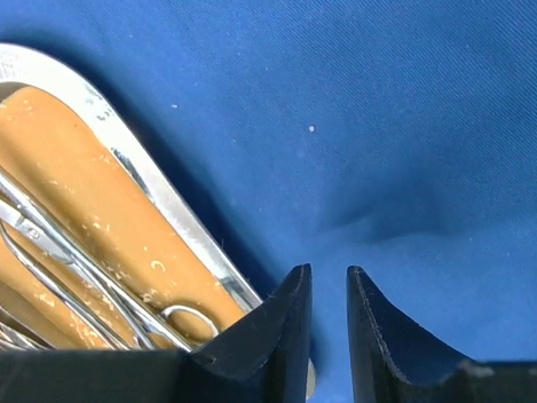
How far should I advance the hand so its fingertips are level with the silver tweezers at (29, 218) (m)?
Answer: Roughly 0.039 m ahead of the tips.
How far to the side of the end effector does the cloth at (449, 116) lie (m)?
Answer: Just about 0.038 m right.
left or right of the jaws: the silver tweezers at (29, 218)
Answer: The answer is left.
Depth reading at the cloth (m)?
Answer: I'd estimate 0.140 m.
